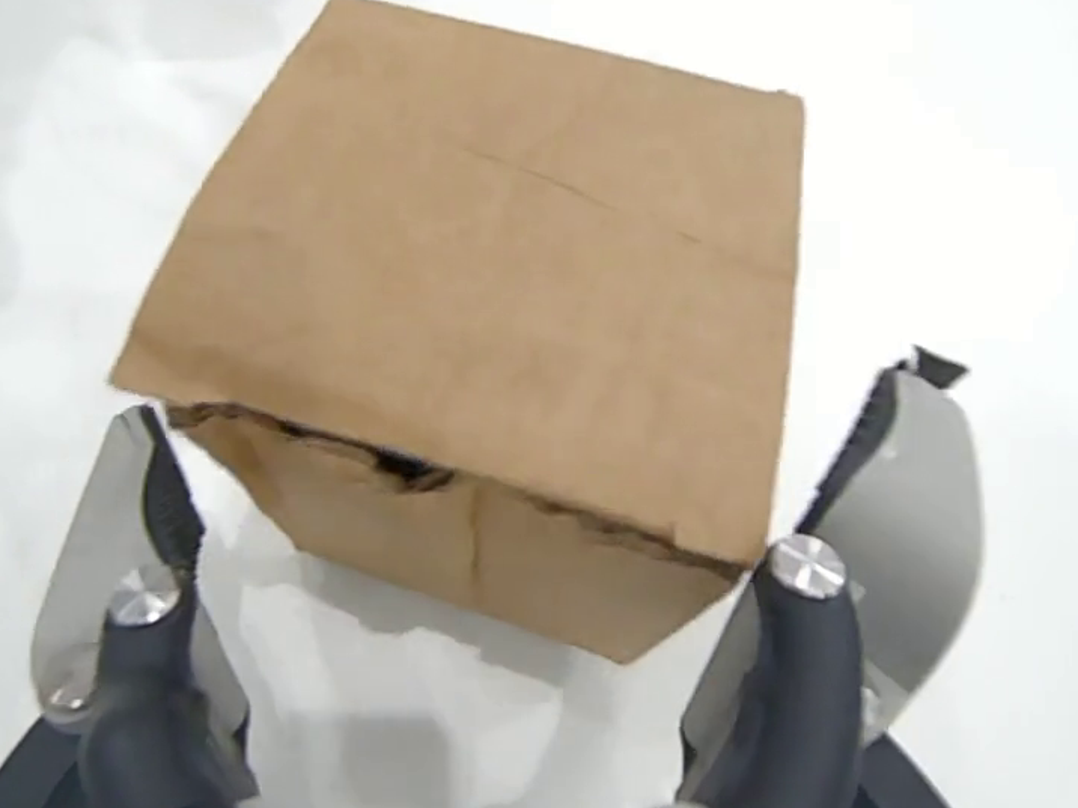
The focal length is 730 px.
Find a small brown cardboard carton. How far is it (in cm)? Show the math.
Pixel: (500, 223)
Endpoints: (192, 205), (781, 404)
Span in the image = √((781 - 192)² + (404 - 205)²) = 622 px
Physical span ≈ 7.7 cm
Distance = focal length × physical span / span in the image = 730 × 7.7 / 622 = 9.0 cm
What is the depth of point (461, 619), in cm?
16.4
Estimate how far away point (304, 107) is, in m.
0.101
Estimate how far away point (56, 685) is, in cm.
8.0
